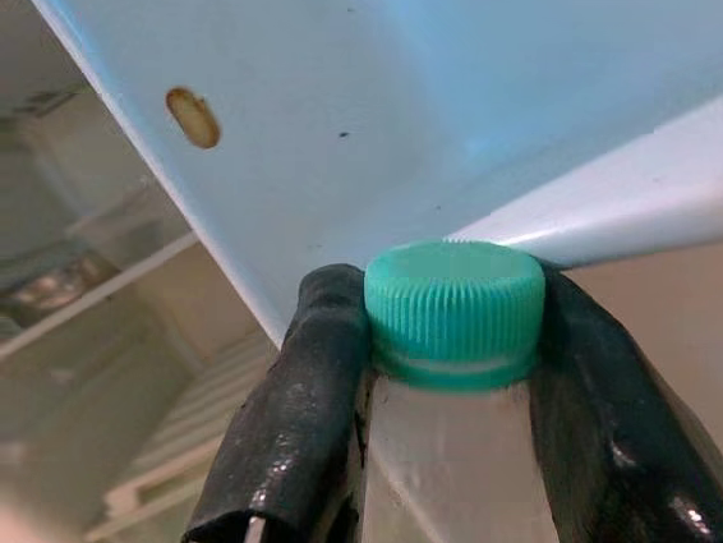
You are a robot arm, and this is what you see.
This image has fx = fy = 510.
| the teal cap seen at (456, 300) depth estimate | 7.3 centimeters |
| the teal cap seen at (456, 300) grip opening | 2.7 centimeters |
